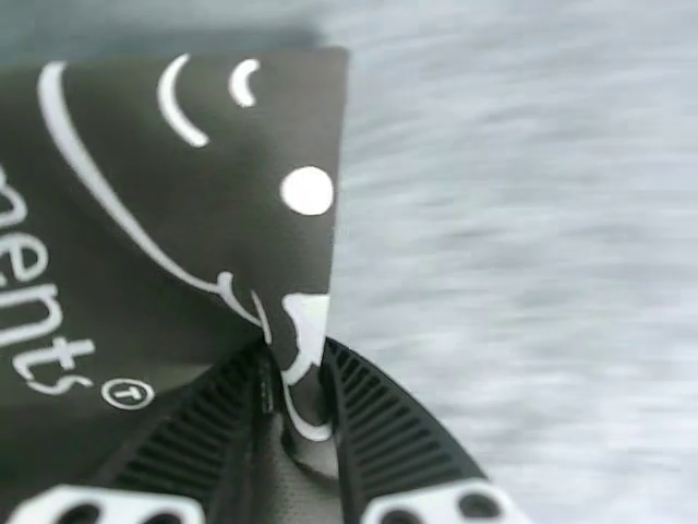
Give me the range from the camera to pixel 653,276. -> 125 millimeters
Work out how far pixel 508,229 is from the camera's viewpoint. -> 125 millimeters
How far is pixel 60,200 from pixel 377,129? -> 77 millimeters
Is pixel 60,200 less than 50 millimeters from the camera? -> no
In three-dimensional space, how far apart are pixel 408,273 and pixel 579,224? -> 44 millimeters
